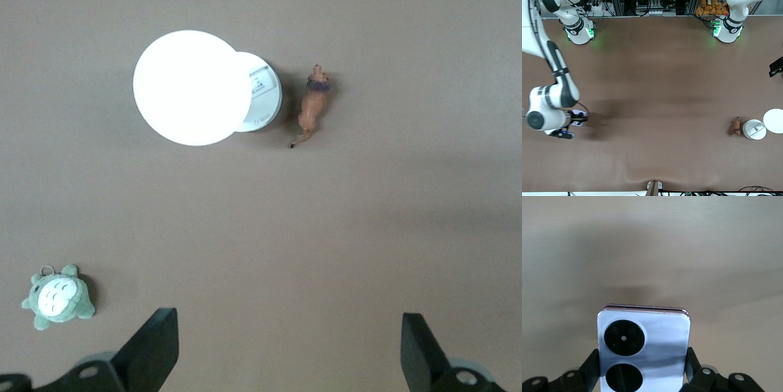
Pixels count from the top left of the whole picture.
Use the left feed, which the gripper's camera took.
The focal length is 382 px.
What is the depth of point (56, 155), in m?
0.631
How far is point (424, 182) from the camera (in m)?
0.622
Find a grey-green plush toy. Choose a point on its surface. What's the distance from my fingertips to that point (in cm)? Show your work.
Where the fingertips would meet: pixel (290, 333), depth ≈ 16.4 cm
Grey-green plush toy: pixel (56, 296), depth ≈ 61.4 cm
Ahead = object depth - fingertip depth = 61.4 - 16.4 = 45.0 cm
Right of the fingertips ≈ -41.0 cm
Down from the fingertips ≈ 11.1 cm
Total distance = √(ahead² + right² + down²) = √(45.0² + (-41.0)² + 11.1²) = 61.9 cm
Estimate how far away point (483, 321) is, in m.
0.664
